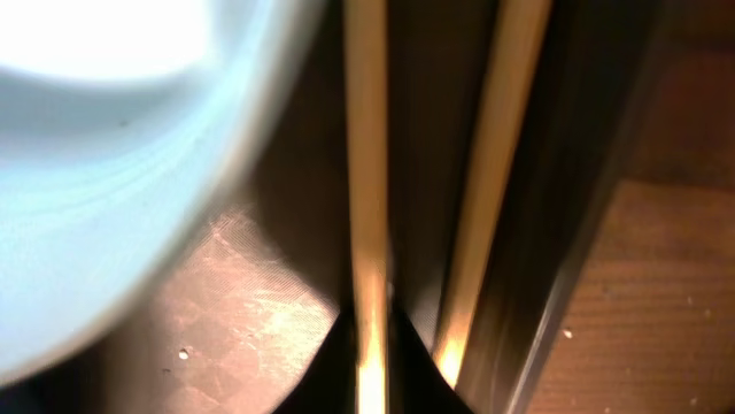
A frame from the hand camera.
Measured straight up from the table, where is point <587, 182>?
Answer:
Approx. 0 millimetres
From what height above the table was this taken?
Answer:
Approx. 75 millimetres
